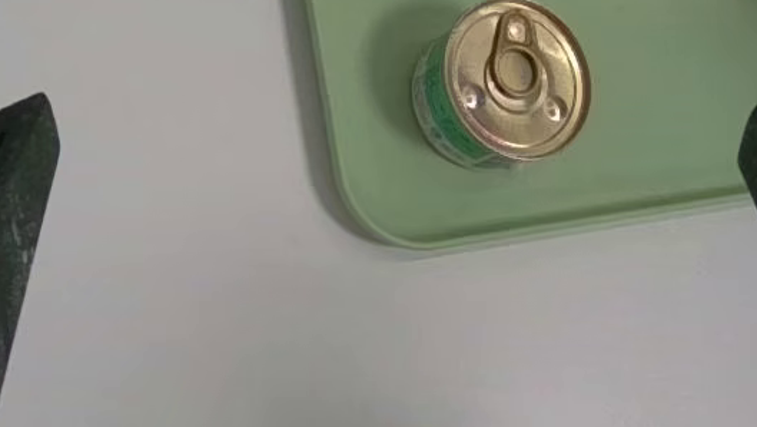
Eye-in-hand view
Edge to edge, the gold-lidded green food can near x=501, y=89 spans 0.071 m.
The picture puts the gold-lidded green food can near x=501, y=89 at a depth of 0.358 m.
